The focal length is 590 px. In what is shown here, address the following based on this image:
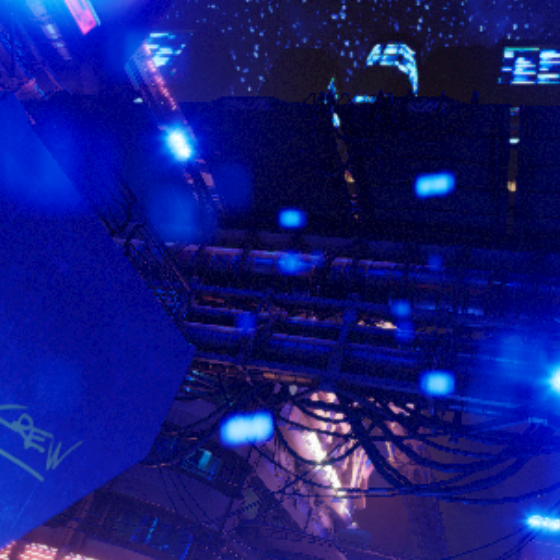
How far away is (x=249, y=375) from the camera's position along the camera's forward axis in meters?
16.2

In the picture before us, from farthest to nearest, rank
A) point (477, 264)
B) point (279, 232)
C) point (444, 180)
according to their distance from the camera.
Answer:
point (279, 232) → point (477, 264) → point (444, 180)

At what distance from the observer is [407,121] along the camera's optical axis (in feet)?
45.8

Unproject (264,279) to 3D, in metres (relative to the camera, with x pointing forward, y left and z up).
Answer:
(17.87, 0.36, 0.02)

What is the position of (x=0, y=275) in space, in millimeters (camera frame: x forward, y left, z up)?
(9538, 4108, 63)

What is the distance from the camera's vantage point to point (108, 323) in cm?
1181

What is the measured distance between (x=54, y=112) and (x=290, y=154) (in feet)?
20.8

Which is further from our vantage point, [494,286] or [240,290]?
[240,290]

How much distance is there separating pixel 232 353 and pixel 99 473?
5.35 metres

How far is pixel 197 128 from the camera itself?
16.6 meters

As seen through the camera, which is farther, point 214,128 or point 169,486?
point 169,486

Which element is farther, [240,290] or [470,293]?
[240,290]

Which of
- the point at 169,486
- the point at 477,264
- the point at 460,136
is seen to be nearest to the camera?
the point at 460,136

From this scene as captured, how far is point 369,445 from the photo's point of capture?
14488mm

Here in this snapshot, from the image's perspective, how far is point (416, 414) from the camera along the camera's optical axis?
47.9 ft

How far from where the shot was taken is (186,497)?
75.3 feet

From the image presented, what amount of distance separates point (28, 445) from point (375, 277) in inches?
380

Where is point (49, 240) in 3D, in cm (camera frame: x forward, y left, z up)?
(1031, 370, 65)

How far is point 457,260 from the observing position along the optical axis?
16560mm

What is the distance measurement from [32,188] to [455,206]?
1030 cm

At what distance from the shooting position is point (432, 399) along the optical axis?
1411 cm

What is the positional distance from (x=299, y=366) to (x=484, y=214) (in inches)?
251

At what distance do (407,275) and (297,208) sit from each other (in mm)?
3926
